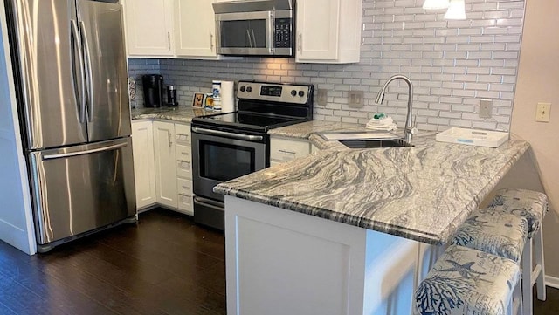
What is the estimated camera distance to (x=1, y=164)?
321cm

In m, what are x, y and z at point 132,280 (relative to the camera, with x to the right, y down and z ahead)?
(-0.94, 0.78, 2.81)

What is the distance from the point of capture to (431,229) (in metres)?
1.32

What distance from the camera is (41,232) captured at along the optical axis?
3.12 m

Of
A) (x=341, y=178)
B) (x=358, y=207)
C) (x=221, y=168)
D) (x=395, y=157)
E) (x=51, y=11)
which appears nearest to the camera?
(x=358, y=207)

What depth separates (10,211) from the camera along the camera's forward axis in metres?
3.25

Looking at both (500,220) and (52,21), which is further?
(52,21)

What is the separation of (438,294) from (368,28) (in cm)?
218

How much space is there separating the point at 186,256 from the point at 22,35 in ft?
5.93

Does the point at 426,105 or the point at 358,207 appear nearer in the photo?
the point at 358,207

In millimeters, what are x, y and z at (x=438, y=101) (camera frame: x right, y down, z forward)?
(1074, -379, 2998)

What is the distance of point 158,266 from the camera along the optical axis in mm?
3002

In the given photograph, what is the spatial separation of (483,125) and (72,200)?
9.54 feet

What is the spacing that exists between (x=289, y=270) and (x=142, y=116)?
2.56 metres

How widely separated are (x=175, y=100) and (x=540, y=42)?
3.15 m

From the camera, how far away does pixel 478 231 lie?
2043 mm

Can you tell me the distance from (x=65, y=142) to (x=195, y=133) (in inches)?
37.1

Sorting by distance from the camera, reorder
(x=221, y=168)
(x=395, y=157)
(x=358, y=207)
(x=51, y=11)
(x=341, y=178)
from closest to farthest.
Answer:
(x=358, y=207), (x=341, y=178), (x=395, y=157), (x=51, y=11), (x=221, y=168)

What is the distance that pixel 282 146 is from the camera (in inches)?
121

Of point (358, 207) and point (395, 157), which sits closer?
point (358, 207)

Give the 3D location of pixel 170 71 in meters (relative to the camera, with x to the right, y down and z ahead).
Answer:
(-1.09, -0.86, 4.45)

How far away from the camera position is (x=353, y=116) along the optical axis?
338 cm

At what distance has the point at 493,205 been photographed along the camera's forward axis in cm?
240
